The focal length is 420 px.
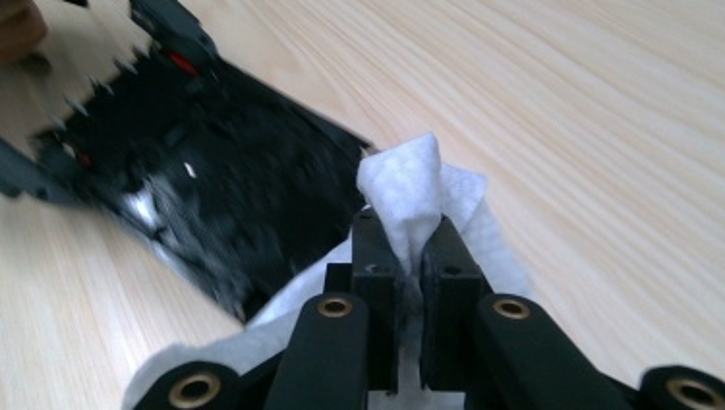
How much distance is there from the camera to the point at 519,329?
6.3cm

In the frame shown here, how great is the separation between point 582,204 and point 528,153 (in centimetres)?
2.9

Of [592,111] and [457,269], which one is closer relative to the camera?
[457,269]

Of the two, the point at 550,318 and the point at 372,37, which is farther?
the point at 372,37

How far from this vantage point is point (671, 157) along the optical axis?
0.169 meters

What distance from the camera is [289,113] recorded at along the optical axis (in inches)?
5.72

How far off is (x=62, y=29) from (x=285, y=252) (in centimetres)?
22.4

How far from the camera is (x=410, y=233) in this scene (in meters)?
0.089

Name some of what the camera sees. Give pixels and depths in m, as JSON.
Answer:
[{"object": "wipe", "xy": [420, 188], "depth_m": 0.090}, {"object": "blurred car", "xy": [207, 180], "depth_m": 0.133}]

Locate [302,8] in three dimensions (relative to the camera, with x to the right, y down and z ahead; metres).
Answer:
(-0.034, -0.112, 0.238)

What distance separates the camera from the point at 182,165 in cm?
13.6

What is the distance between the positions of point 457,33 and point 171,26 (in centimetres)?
13.9

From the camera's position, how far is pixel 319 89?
19.8 cm

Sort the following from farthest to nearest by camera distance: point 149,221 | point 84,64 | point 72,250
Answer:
point 84,64 > point 72,250 > point 149,221

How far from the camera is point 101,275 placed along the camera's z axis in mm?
146

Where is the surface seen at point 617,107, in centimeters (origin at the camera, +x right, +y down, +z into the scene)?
(11.2, -4.3, 18.7)

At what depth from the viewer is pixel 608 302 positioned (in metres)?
0.137

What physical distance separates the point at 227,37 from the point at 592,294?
20.9 centimetres
